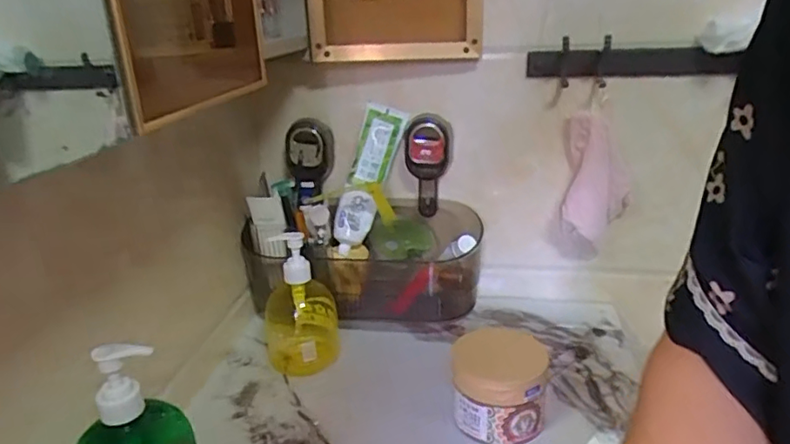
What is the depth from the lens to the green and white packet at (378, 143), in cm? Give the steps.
Opposite edges: (384, 104), (363, 182)
Actual size across the view ≈ 10.5 cm
Size in pixels = √((384 − 363)² + (182 − 104)²) = 81 px
Focal length ≈ 570 px
Depth = focal length × actual size ÷ size in pixels = 570 × 10.5 ÷ 81 = 73.9 cm
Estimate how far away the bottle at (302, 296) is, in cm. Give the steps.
Opposite edges: (293, 231), (305, 376)
Actual size across the view ≈ 17.4 cm
Size in pixels = √((305 − 293)² + (376 − 231)²) = 145 px
Depth = focal length × actual size ÷ size in pixels = 570 × 17.4 ÷ 145 = 68.4 cm
